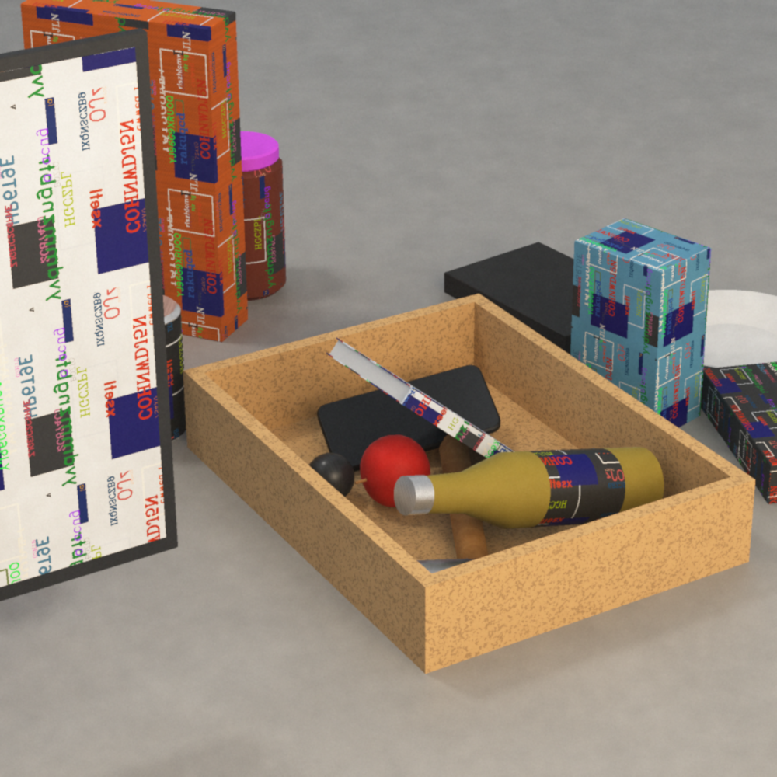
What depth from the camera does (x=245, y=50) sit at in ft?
9.40

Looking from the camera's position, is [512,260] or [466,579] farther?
[512,260]

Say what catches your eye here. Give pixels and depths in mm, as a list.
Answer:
- phone (389,417): 1893 mm
- bottle (538,487): 1700 mm

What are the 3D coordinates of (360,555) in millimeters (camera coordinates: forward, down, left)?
(1662, 126, 21)

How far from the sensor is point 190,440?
6.264ft

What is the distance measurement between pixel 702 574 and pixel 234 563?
370 millimetres

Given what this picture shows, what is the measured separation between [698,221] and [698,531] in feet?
2.35

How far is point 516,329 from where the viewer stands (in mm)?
1953

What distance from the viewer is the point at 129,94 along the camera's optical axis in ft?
4.53

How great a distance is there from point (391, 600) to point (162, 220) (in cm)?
57.9

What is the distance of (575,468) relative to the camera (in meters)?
1.73

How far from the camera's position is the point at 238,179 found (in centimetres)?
207.2

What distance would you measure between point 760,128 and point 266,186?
2.408ft

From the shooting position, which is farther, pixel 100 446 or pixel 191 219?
pixel 191 219

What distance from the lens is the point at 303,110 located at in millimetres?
2663

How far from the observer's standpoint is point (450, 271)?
2.19 m

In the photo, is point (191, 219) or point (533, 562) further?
point (191, 219)

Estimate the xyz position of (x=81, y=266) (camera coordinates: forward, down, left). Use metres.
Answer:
(1.412, -0.078, 0.196)
